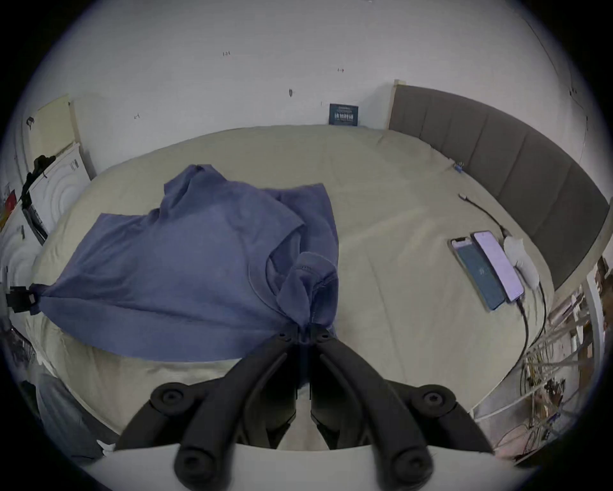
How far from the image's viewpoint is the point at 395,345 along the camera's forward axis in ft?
0.51

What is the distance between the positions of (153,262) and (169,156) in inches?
25.21

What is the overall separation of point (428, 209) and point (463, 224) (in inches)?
3.60

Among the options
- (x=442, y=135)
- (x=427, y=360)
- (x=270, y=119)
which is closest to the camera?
(x=427, y=360)

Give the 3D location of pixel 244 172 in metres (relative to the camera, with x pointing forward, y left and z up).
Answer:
(0.376, 0.141, 0.167)

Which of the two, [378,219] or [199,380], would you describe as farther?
[378,219]

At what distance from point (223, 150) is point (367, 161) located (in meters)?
0.46

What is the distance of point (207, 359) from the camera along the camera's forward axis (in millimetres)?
129

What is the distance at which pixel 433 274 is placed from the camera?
0.698 ft

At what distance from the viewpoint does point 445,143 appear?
1.609 ft

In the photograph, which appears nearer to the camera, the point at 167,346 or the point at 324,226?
the point at 167,346

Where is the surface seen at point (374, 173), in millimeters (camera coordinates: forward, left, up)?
(380, -156, 166)

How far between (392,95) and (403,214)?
1.01m

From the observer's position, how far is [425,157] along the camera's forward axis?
47.9cm

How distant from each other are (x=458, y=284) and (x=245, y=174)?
1.478 feet

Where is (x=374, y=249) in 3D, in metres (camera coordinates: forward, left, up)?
(0.239, -0.094, -0.005)

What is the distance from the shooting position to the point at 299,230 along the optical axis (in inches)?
8.49

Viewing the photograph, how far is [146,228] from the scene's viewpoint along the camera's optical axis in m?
0.22

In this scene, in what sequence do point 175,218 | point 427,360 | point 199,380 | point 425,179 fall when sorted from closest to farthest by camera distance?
1. point 199,380
2. point 427,360
3. point 175,218
4. point 425,179

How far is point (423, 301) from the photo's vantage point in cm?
18.8

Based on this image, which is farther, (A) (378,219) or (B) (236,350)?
(A) (378,219)

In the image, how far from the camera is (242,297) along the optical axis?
0.17 m

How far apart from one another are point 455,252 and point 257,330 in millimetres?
314
